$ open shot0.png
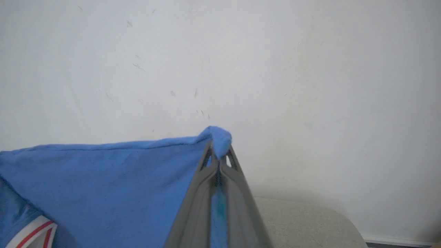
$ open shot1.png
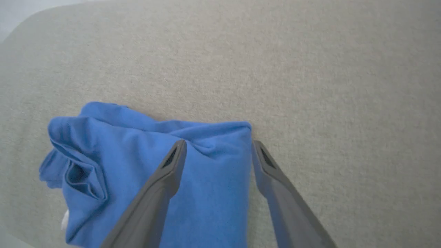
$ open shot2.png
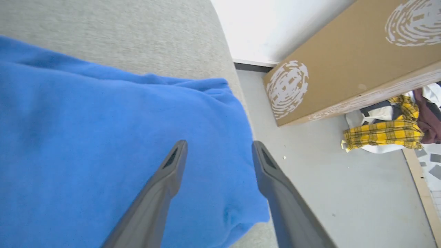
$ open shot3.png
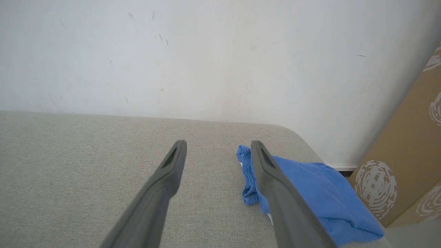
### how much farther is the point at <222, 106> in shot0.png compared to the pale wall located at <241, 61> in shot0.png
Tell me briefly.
It's 2.7 inches deeper.

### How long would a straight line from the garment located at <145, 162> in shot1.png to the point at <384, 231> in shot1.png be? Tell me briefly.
Straight line: 8.9 inches.

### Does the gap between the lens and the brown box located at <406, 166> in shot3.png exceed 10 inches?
yes

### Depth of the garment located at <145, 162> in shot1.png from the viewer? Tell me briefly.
I'd estimate 6.1 inches.

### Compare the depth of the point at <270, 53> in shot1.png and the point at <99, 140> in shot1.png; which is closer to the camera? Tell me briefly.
The point at <99, 140> in shot1.png, by the look of it.

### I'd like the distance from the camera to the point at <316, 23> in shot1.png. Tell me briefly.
9.8 inches.

